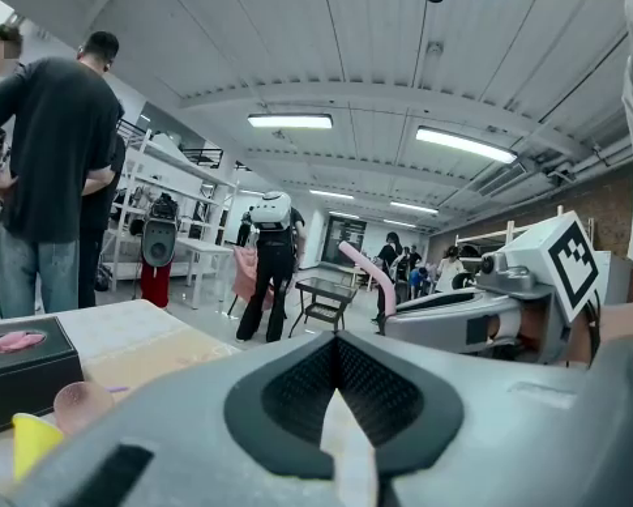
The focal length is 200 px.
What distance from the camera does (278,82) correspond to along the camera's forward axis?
1.935m

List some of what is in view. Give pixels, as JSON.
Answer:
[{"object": "straw", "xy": [373, 272]}]

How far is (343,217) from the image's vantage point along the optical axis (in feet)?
16.276

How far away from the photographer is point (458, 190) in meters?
3.487

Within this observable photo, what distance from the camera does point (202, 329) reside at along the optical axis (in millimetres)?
1881

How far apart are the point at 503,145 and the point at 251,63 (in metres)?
3.400

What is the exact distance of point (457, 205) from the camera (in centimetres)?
422.1

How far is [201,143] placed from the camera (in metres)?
7.331

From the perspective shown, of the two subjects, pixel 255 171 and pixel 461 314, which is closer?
pixel 461 314

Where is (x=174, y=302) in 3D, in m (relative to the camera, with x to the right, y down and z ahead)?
(-1.797, 0.638, 2.215)

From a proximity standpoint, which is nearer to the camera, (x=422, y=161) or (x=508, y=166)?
(x=508, y=166)

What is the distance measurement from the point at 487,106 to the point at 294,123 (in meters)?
2.285

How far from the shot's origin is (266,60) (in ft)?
5.210

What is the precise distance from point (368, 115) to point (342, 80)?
68.6 cm

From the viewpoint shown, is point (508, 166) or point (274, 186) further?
point (274, 186)

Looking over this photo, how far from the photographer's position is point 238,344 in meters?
1.832

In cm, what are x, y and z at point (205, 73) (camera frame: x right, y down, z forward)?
(-150.1, -230.8, 183.2)

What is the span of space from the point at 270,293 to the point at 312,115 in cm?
214.3
